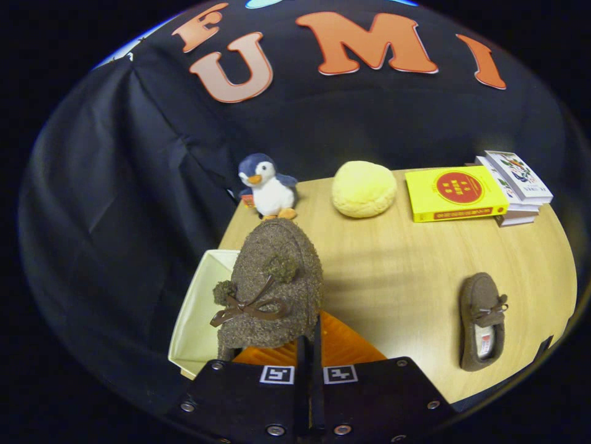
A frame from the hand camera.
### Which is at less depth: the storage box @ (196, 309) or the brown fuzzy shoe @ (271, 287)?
brown fuzzy shoe

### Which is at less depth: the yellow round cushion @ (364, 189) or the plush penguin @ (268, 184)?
yellow round cushion

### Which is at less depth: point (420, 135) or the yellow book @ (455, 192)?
yellow book @ (455, 192)

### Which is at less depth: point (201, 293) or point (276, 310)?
point (276, 310)

